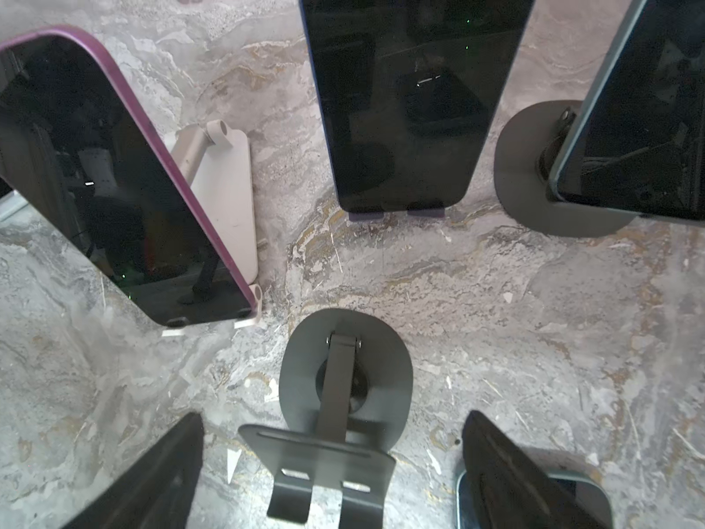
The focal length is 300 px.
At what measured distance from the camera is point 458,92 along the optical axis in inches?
4.57

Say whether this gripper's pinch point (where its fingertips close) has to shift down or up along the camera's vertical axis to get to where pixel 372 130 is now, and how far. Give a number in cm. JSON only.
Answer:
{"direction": "up", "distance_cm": 10.4}

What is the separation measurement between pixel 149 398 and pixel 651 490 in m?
0.296

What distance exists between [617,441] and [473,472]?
5.10 inches

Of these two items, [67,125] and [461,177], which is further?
[461,177]

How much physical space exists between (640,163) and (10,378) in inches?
16.30

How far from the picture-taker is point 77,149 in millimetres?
107

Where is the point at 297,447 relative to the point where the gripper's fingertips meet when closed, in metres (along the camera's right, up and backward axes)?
(-0.012, -0.014, -0.013)

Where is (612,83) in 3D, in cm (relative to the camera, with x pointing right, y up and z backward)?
(9.2, 6.0, -11.1)

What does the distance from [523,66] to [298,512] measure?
0.282 metres

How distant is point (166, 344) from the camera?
0.205m

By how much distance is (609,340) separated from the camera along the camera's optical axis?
6.86 inches

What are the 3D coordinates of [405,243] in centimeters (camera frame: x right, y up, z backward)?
(3.3, 1.3, -19.5)

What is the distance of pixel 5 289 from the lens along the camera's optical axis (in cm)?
23.0

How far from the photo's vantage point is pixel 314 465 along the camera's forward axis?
12.5 cm

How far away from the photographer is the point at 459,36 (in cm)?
9.9

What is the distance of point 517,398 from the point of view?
17.5 cm

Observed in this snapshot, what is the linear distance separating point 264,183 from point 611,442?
251 mm

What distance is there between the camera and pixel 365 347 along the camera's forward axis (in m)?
0.188

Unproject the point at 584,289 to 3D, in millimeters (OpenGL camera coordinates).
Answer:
(131, -13, -179)

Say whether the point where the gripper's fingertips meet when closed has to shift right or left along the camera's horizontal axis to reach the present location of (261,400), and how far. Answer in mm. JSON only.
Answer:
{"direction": "left", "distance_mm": 52}

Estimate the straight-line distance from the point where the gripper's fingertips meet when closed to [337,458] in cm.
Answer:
2.5

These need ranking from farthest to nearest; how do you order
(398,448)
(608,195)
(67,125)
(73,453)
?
(73,453), (398,448), (608,195), (67,125)

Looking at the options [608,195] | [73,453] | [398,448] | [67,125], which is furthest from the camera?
[73,453]

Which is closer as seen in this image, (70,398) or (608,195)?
(608,195)

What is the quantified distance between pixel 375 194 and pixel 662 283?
164 millimetres
